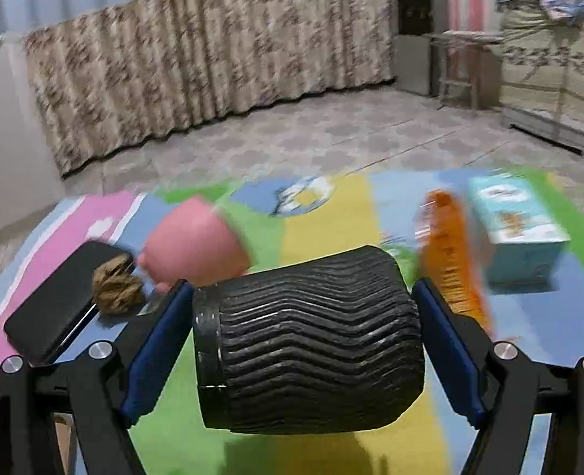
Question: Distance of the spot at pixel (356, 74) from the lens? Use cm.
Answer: 257.3

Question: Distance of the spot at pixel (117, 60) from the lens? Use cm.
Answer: 166.6

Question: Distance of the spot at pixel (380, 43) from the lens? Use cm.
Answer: 248.5

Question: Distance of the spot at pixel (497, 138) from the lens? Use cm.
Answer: 164.9

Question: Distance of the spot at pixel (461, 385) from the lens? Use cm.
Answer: 6.8

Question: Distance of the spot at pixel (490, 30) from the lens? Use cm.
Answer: 188.8

